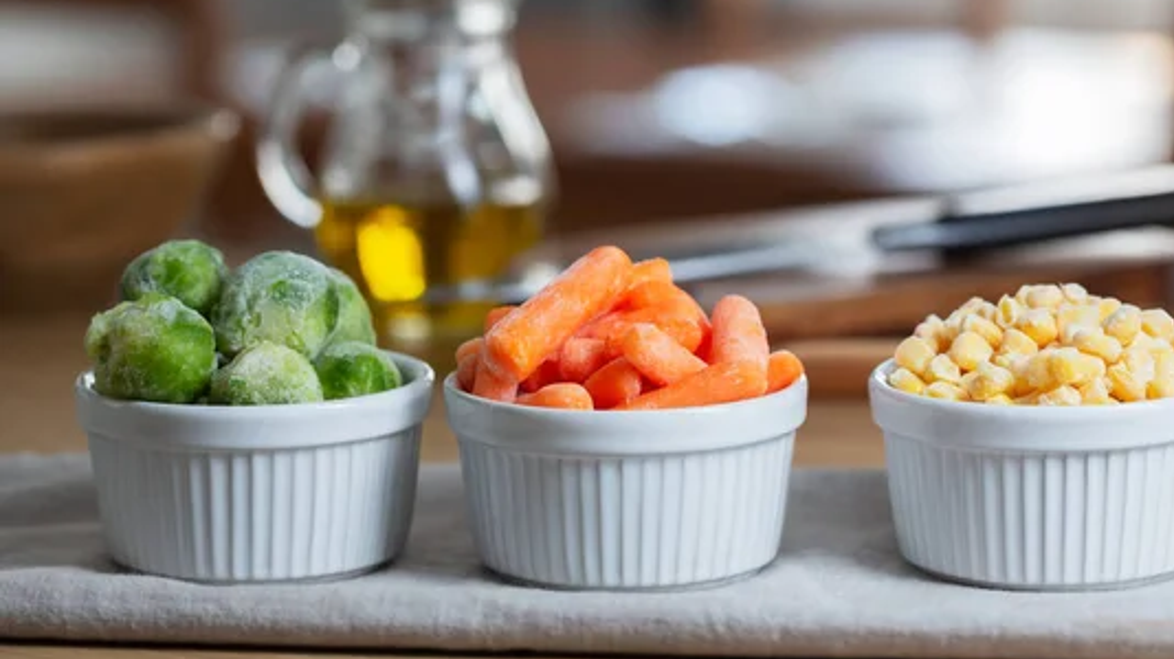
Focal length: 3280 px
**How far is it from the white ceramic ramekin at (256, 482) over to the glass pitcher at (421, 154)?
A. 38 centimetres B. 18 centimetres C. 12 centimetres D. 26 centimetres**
A.

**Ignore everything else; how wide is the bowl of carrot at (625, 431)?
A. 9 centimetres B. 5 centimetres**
A.

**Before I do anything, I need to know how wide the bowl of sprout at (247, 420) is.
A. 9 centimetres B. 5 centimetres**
A.

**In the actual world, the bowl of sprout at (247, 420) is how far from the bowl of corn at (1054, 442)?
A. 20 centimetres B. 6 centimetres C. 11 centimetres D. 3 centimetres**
A.

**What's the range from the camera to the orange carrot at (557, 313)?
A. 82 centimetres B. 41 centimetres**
A.

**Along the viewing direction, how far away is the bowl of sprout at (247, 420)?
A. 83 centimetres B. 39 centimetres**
A.

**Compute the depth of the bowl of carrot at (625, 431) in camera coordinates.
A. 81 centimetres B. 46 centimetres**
A.

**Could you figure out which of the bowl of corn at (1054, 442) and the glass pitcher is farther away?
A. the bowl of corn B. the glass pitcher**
B.

